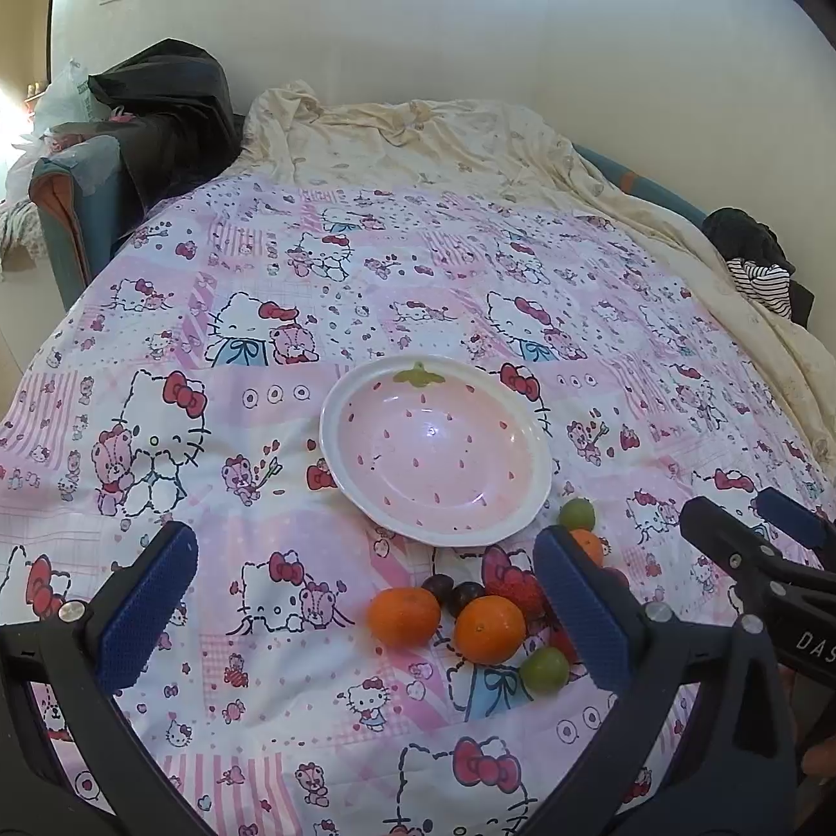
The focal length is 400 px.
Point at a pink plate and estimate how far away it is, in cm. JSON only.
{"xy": [434, 448], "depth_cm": 33.8}
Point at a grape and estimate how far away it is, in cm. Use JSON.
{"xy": [545, 671], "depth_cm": 18.3}
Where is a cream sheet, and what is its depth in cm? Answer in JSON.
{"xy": [481, 146], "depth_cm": 113.5}
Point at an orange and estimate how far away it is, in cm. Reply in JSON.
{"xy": [491, 625], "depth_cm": 19.5}
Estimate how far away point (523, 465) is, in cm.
32.4
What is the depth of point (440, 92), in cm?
115.4
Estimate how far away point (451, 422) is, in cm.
36.2
